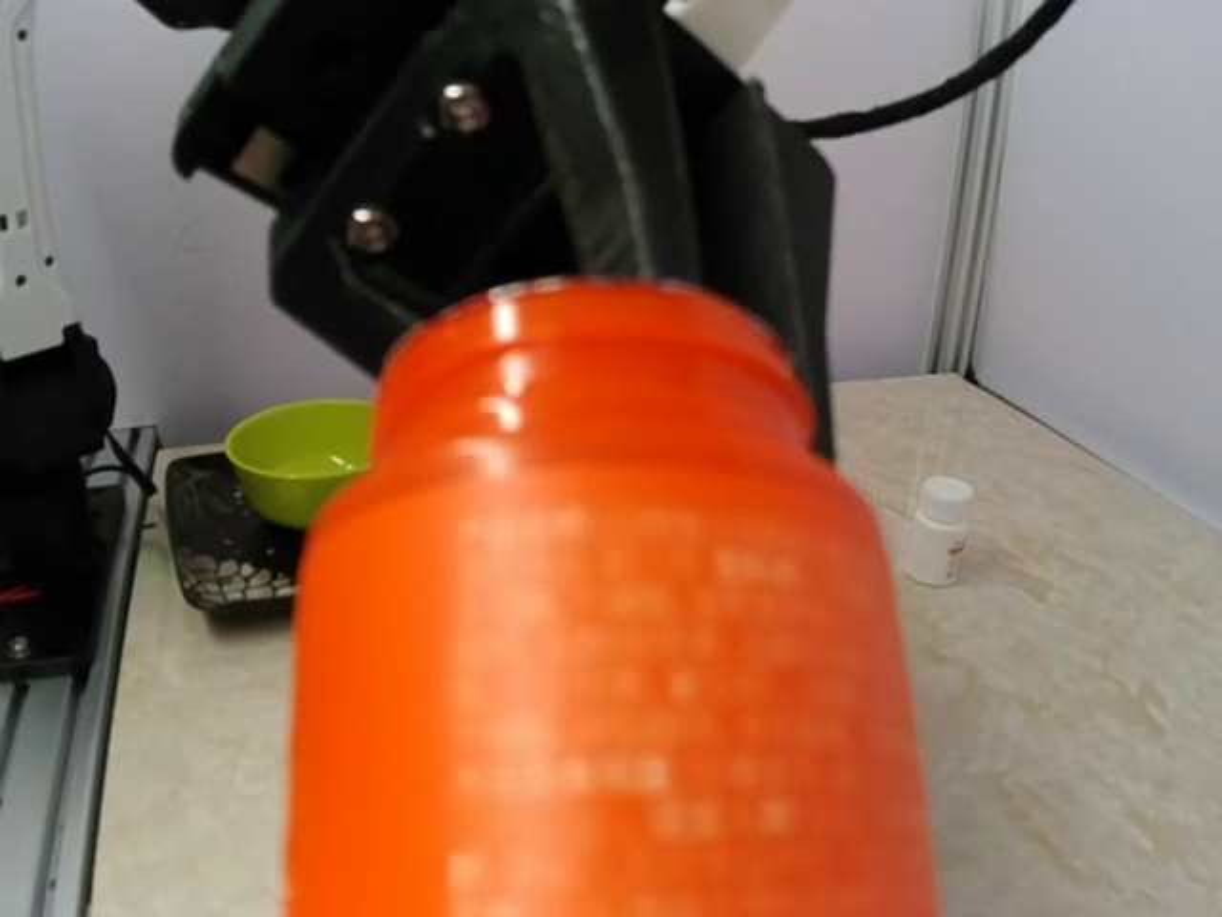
<question>So how long's the small white bottle located at [948, 497]?
A. 126 mm
B. 248 mm
C. 33 mm
D. 64 mm</question>
<answer>D</answer>
<question>Which lies at a shorter distance from the camera: the bowl located at [294, 453] or the orange bottle located at [604, 679]?
A. the bowl
B. the orange bottle</question>
<answer>B</answer>
<question>Calculate the distance from the orange bottle located at [604, 679] to the small white bottle located at [948, 497].
A. 516 mm
B. 293 mm
C. 906 mm
D. 1592 mm</question>
<answer>A</answer>
<question>how wide the small white bottle located at [948, 497] is?
A. 62 mm
B. 32 mm
C. 17 mm</question>
<answer>B</answer>
